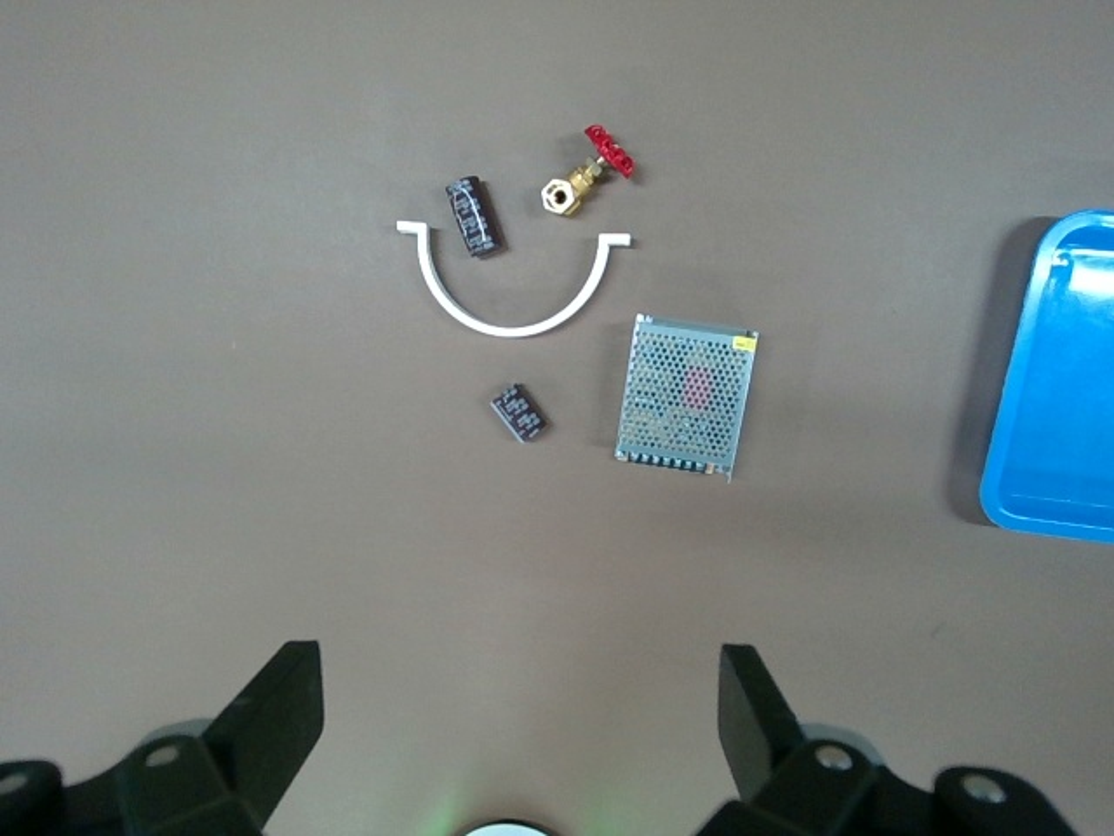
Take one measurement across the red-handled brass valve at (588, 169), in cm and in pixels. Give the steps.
Real size ≈ 7.4 cm
Opposite edges: (546, 209), (615, 145)
Apparent size = √((615 - 546)² + (209 - 145)²) = 94 px
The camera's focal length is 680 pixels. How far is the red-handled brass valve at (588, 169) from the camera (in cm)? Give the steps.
Distance = focal length × real size / apparent size = 680 × 7.4 / 94 = 53.5 cm
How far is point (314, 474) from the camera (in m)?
0.641
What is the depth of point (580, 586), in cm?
64.1
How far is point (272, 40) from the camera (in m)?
0.572
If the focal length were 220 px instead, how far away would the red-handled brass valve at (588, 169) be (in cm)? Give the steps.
Distance = focal length × real size / apparent size = 220 × 7.4 / 94 = 17.3 cm
